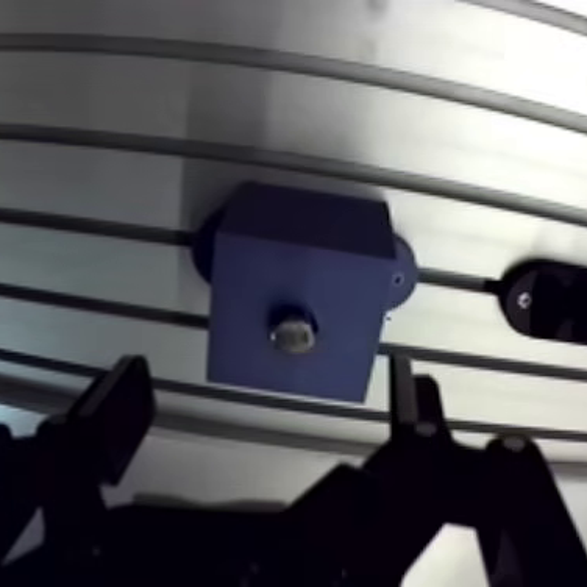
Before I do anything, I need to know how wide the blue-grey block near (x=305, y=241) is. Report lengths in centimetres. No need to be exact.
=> About 7 centimetres.
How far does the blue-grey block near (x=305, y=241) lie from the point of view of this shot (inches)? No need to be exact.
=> About 9 inches.
